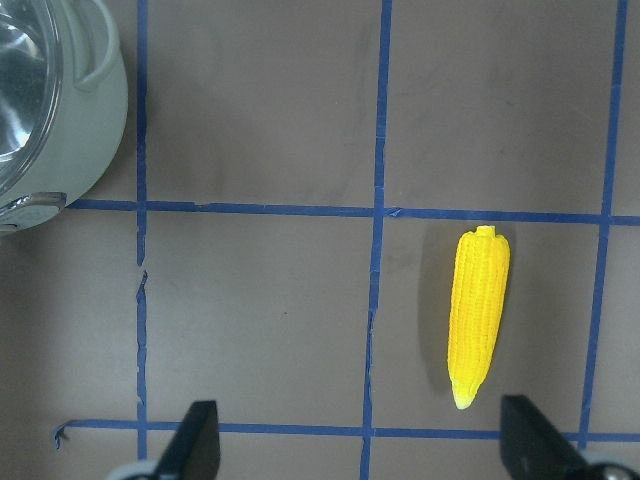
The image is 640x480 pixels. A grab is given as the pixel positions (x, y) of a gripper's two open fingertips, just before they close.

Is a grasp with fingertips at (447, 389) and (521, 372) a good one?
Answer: No

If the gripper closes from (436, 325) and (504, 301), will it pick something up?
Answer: Yes

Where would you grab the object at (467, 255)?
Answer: [[432, 318], [508, 301]]

